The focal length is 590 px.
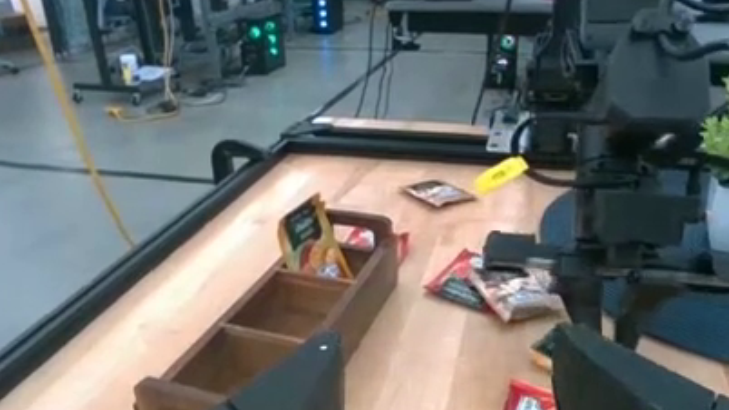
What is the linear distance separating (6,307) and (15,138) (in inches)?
80.67

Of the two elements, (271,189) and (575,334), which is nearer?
(575,334)

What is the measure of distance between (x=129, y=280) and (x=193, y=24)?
14.276 ft

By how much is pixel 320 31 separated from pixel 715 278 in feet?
17.781

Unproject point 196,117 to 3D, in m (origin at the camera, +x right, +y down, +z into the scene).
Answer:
(-1.089, -0.568, 3.912)

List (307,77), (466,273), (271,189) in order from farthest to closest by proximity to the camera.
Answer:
(307,77) > (271,189) > (466,273)

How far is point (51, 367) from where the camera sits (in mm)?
436

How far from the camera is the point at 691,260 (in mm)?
401

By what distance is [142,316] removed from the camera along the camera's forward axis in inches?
19.32

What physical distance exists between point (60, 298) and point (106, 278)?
172.3cm

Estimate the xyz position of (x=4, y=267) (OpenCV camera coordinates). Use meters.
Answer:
(-1.340, 0.235, 2.221)

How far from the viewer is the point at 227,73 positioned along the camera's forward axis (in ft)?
15.719

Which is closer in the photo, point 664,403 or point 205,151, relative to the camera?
point 664,403

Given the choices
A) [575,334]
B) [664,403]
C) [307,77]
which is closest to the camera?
[664,403]

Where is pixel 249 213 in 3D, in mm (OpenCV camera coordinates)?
(-129, 10, 667)

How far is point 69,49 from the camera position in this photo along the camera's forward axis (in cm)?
478.0

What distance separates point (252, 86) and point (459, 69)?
5.247 feet

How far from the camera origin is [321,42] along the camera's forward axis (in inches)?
214.54

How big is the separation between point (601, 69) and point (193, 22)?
14.819ft

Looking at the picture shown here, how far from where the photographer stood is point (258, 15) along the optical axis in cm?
474.1

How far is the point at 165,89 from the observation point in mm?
4131

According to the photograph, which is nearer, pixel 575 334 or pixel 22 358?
pixel 575 334

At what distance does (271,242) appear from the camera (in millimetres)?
601
